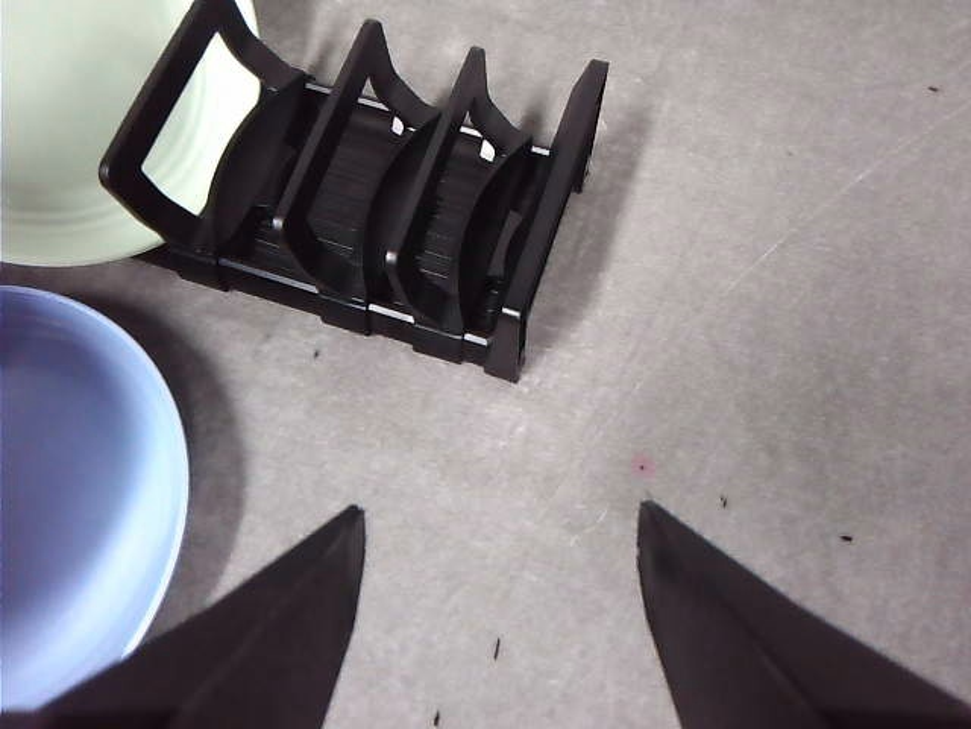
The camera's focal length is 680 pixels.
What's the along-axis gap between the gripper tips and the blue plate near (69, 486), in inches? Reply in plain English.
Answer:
Measured along the approach axis, the fingertips are short of the blue plate near (69, 486) by 6.1 in.
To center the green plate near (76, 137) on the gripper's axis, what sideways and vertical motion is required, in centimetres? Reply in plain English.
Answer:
The sideways and vertical offset from the gripper's axis to the green plate near (76, 137) is 19.9 cm left and 5.4 cm up.
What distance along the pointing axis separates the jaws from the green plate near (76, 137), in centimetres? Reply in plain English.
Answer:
The gripper's remaining advance to be level with the green plate near (76, 137) is 23.7 cm.
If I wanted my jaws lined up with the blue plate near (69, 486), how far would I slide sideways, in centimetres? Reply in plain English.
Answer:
Relative to the jaws, the side-to-side position of the blue plate near (69, 486) is 18.6 cm left.
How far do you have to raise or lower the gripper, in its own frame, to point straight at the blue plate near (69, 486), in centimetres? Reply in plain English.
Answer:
The up/down move of the end effector in its own frame that lines it up with the blue plate near (69, 486) is 8.5 cm down.
